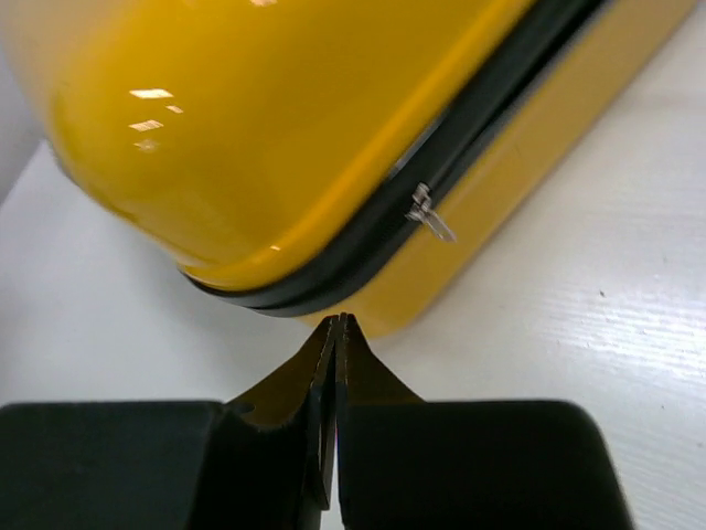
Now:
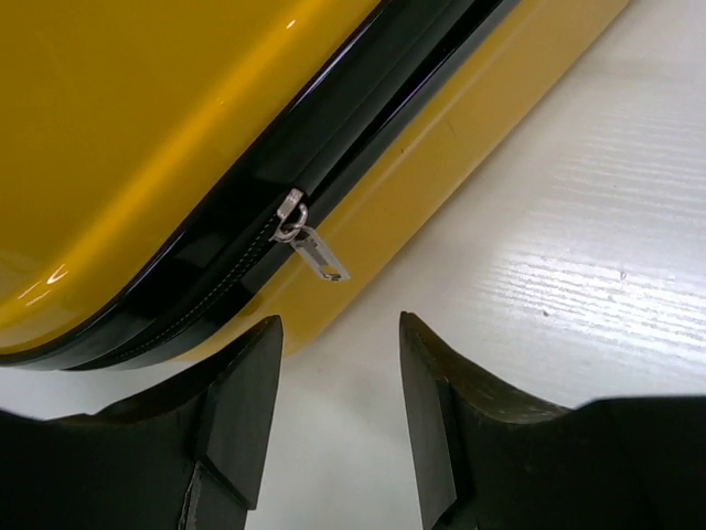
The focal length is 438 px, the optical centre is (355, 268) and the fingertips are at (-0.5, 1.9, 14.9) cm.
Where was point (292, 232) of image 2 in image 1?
[419, 212]
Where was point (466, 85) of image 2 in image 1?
[532, 117]
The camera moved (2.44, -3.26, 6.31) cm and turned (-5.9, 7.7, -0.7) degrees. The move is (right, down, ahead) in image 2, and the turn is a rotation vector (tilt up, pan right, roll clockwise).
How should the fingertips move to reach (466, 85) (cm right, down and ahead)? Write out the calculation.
In image 1: (532, 117)
Lens distortion: too large to triangulate
Estimated depth ≈ 17.0 cm
Right of the camera = (x - centre x) × depth / focal length = (466 - 355) × 17.0 / 438 = 4.3 cm
Down from the camera = (y - centre y) × depth / focal length = (85 - 268) × 17.0 / 438 = -7.1 cm
Offset = (right, down, depth) - fingertips = (4.3, -7.1, 17.0) - (-0.5, 1.9, 14.9) = (4.8, -9.0, 2.1) cm
Would the fingertips close on that exact spot? no
